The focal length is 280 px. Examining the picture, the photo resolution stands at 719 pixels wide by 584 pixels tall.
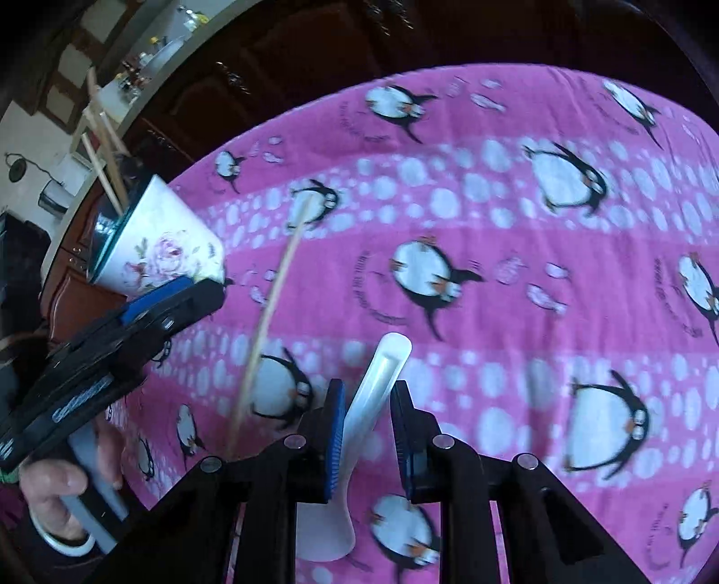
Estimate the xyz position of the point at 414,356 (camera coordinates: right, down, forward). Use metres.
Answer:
(0.026, 0.019, 0.137)

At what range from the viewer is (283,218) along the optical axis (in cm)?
21.8

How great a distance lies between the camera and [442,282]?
144 mm

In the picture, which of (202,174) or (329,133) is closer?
(329,133)

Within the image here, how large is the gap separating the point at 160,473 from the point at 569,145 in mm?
433

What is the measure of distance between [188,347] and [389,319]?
194 mm

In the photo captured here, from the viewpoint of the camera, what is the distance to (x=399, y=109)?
0.159 m

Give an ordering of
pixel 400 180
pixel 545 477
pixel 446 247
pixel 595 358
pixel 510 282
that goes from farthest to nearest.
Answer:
pixel 400 180, pixel 446 247, pixel 510 282, pixel 595 358, pixel 545 477

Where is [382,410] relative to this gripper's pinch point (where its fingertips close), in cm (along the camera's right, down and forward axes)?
(0.8, 0.8, 0.0)

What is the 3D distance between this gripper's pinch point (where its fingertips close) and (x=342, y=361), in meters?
0.030

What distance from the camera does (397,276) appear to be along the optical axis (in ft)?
0.515

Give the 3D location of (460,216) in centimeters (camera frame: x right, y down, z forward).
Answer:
(5.8, -6.1, 15.1)

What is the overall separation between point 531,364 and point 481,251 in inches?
2.62

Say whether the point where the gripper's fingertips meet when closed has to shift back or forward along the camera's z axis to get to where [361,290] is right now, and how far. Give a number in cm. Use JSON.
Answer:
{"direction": "forward", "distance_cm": 3.4}

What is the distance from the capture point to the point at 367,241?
6.83 inches

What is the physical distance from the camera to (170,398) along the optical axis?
0.213 m

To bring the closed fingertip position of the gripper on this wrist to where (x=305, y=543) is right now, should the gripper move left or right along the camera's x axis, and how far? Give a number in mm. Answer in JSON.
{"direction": "left", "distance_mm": 30}

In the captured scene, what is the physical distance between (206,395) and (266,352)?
74 millimetres

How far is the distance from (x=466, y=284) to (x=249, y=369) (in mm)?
148

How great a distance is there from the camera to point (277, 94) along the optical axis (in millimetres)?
525

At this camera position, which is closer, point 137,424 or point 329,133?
point 329,133

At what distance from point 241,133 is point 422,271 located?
84.5cm

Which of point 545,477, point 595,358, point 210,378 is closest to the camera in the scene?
point 545,477

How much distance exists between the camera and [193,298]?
11.8 centimetres

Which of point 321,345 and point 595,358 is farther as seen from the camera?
point 321,345

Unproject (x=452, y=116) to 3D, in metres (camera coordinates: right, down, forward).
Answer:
(0.062, -0.139, 0.146)

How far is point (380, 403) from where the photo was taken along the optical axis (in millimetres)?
128
